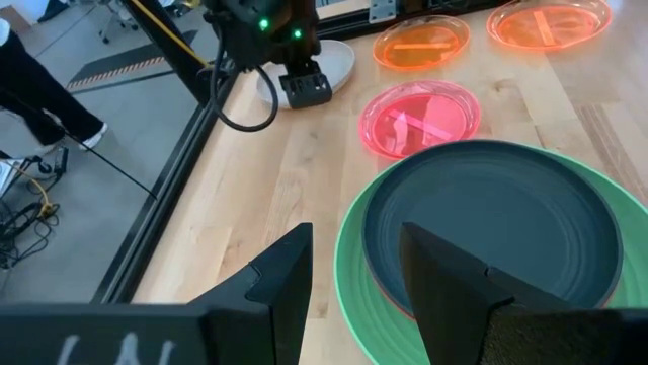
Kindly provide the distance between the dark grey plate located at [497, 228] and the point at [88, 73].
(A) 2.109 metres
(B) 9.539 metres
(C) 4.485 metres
C
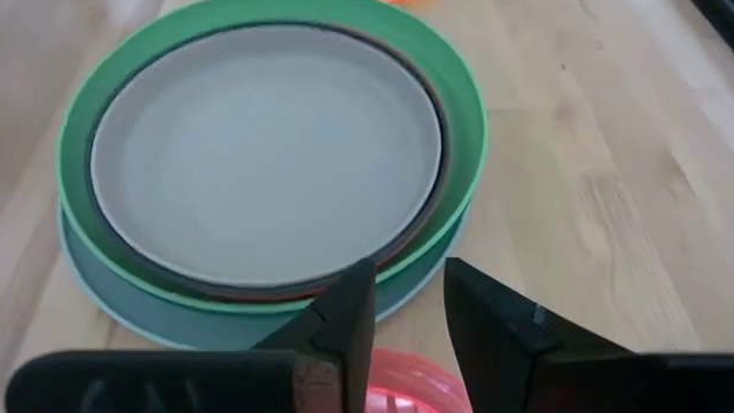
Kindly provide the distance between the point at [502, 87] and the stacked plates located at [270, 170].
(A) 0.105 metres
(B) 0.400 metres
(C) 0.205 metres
C
